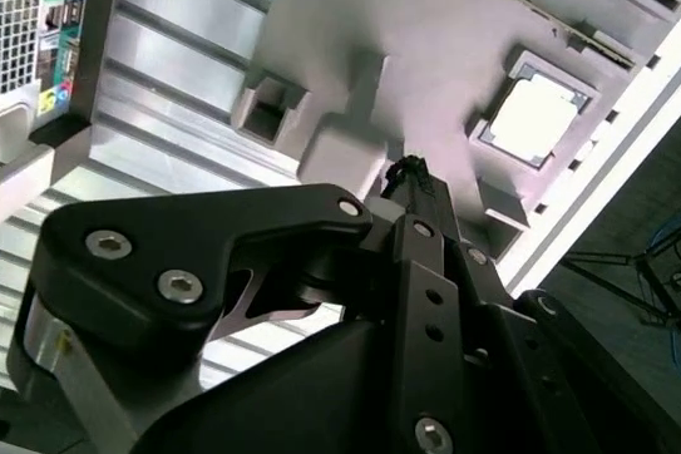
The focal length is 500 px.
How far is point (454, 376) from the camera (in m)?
0.078
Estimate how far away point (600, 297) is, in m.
1.457
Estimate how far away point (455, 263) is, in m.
0.126
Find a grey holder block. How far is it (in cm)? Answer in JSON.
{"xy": [269, 104], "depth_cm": 31.5}
